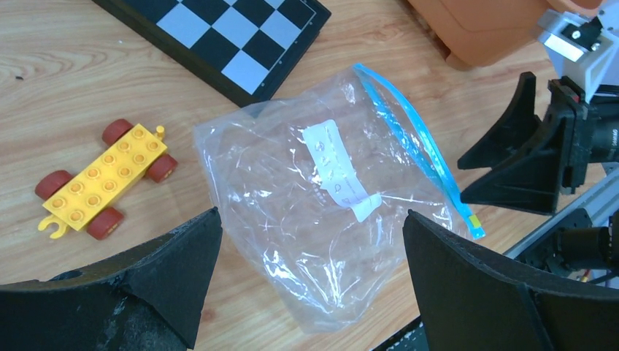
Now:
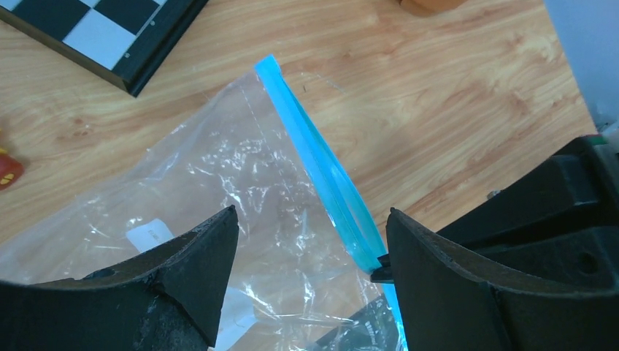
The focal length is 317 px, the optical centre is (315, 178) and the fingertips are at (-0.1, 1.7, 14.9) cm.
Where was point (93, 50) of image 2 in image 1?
[240, 79]
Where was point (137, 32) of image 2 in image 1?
[270, 68]
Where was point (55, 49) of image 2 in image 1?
[202, 78]
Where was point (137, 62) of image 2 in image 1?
[270, 90]
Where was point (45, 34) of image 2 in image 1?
[208, 66]
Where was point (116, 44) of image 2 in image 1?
[255, 76]
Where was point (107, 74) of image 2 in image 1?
[244, 98]
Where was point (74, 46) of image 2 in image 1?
[227, 75]
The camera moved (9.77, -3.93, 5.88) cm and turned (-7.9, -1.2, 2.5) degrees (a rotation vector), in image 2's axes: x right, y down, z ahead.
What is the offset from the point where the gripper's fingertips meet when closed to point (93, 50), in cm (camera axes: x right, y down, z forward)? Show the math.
In image 1: (240, 79)
Lens distortion: small
Without the rotation = (240, 79) rotated by (7.9, 1.2, -2.5) degrees = (238, 33)
Disparity in x = 238 - 93 = 145 px
Pixels from centre = 238 - 315 = -77 px
Depth = (focal length · move right - pixels from centre · move ahead) / disparity = (317 · 9.77 - (-77) · 5.88) / 145 = (3097.09 - (-452.76)) / 145 = 3549.85 / 145 = 24.5 cm
Right of the camera ≈ -17.5 cm
Down from the camera ≈ -10.0 cm
From the fingertips = (right, down, depth) - fingertips = (-17.5, -10.0, 24.5) - (-0.1, 1.7, 14.9) = (-17.4, -11.7, 9.6) cm
If I closed now, would that point be between the fingertips? no
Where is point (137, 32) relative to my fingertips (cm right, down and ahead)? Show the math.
In image 1: (270, 68)
Lens distortion: small
Without the rotation = (270, 68) rotated by (7.9, 1.2, -2.5) degrees = (268, 19)
Disparity in x = 268 - 137 = 131 px
Pixels from centre = 268 - 315 = -47 px
Depth = (focal length · move right - pixels from centre · move ahead) / disparity = (317 · 9.77 - (-47) · 5.88) / 131 = (3097.09 - (-276.36)) / 131 = 3373.45 / 131 = 25.8 cm
Right of the camera ≈ -14.7 cm
Down from the camera ≈ -12.1 cm
From the fingertips = (right, down, depth) - fingertips = (-14.7, -12.1, 25.8) - (-0.1, 1.7, 14.9) = (-14.6, -13.8, 10.9) cm
If I closed now, would that point be between the fingertips? no
